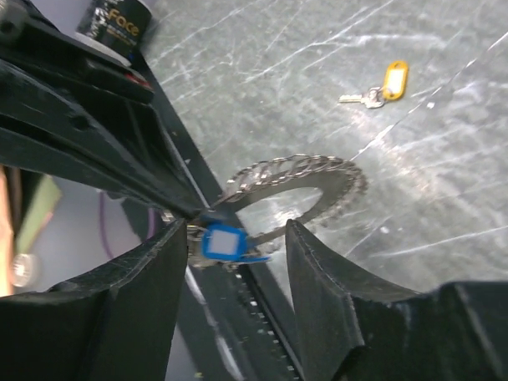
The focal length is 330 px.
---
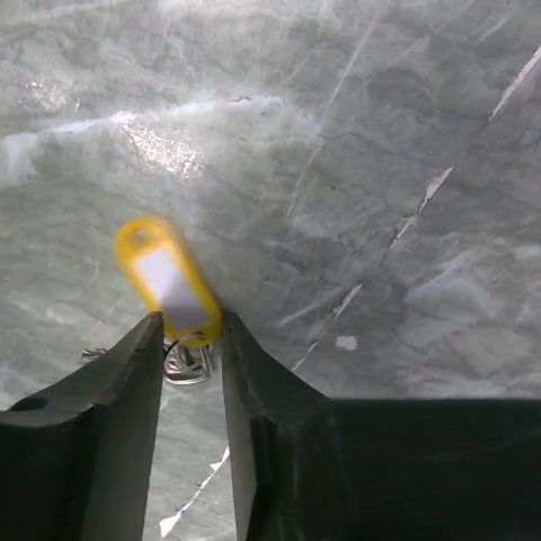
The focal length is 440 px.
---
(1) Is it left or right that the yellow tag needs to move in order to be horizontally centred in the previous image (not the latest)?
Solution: Left.
